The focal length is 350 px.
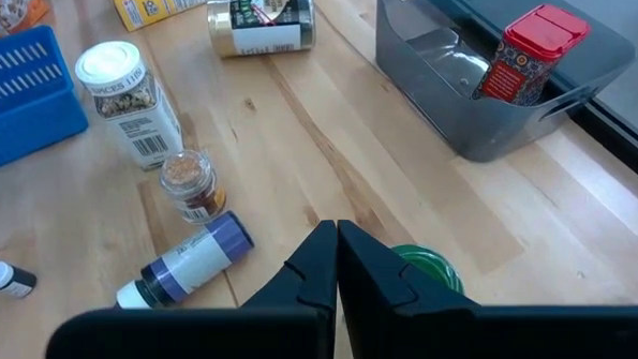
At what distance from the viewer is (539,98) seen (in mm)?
359

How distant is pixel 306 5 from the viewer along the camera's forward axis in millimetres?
367

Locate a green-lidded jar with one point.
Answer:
[427, 263]

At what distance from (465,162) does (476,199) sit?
39mm

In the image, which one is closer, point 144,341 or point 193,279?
point 144,341

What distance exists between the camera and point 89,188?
1.014 ft

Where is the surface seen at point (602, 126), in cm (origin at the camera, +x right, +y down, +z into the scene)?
(26.1, -4.8, 32.7)

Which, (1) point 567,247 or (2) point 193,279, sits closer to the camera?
(2) point 193,279

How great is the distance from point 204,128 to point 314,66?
14.1 centimetres

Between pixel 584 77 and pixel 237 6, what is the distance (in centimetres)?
33.8

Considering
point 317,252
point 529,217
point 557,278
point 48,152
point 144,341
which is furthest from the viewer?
point 48,152

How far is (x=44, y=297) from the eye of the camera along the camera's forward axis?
258mm

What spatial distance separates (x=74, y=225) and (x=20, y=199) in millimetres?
64

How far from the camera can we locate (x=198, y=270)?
24.2cm

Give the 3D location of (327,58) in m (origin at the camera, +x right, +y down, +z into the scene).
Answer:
(0.009, -0.138, 0.400)

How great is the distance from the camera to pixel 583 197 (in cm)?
30.3

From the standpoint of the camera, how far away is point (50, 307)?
25.4cm

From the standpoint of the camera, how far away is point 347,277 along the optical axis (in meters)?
0.087
